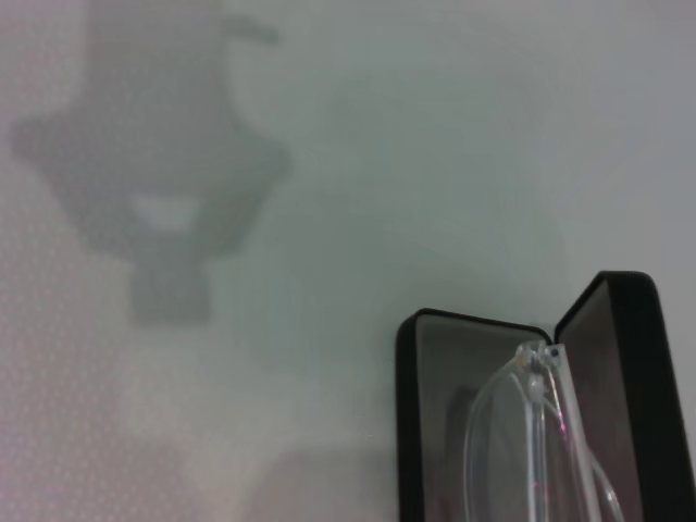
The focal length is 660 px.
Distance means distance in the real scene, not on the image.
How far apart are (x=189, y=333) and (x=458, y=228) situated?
0.442 feet

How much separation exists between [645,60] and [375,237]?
264mm

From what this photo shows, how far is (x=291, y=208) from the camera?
10.64 inches

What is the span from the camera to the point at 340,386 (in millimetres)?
246

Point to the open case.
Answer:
(408, 436)

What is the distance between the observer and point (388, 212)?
291 mm

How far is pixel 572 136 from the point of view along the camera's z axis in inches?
14.57

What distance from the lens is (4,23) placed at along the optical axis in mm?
248

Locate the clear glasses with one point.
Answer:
(522, 436)

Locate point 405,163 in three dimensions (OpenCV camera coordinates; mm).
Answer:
(23, -46, 306)

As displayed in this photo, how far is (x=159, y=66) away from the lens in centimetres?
27.0

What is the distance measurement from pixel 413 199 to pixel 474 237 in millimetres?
34

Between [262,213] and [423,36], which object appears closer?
[262,213]

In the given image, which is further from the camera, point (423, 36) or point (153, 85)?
point (423, 36)

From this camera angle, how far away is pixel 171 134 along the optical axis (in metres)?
0.260

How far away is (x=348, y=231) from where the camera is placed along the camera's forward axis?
0.910 feet

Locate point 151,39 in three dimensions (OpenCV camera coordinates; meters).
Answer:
(-0.084, -0.092, 0.274)

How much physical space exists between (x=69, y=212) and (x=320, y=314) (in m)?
0.097
